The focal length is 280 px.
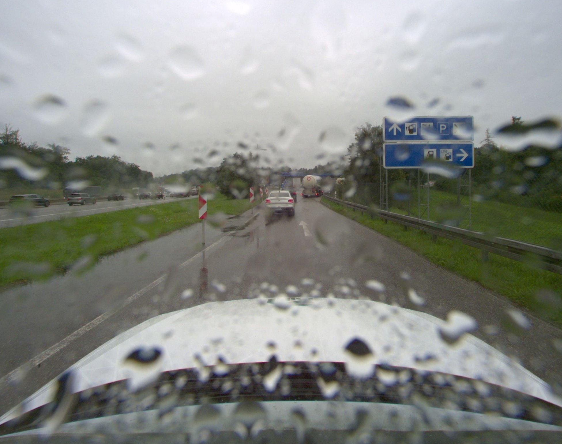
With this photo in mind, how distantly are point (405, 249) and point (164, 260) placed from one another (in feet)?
21.9

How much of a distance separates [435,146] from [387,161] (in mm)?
2508

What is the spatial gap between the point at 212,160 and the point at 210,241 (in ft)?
7.95

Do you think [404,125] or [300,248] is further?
[404,125]

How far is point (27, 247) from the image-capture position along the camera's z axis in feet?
27.5

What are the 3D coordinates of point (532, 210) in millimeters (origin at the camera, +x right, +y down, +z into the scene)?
(43936, -2073, 47875)

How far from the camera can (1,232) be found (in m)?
9.56

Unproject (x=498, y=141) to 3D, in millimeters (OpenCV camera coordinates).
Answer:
(10320, -3757, 12696)

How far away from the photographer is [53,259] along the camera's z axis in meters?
6.37

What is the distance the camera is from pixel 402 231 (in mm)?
9406

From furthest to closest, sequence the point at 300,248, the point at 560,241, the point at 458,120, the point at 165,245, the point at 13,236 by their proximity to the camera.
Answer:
the point at 560,241 → the point at 458,120 → the point at 13,236 → the point at 165,245 → the point at 300,248

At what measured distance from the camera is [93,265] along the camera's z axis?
6958mm

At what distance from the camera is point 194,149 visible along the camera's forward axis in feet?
27.1

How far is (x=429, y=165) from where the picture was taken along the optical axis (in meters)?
13.5

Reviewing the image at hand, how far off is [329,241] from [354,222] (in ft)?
16.4

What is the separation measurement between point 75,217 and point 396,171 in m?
29.6

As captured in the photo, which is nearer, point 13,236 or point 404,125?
point 13,236

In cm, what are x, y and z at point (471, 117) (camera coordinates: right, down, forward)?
(939, -509, 1312)

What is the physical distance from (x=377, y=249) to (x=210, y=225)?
16.0ft

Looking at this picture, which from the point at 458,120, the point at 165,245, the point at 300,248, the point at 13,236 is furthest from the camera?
the point at 458,120

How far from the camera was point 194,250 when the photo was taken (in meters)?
8.39

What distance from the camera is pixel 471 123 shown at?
13.2 m

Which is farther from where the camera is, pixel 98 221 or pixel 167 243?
pixel 98 221
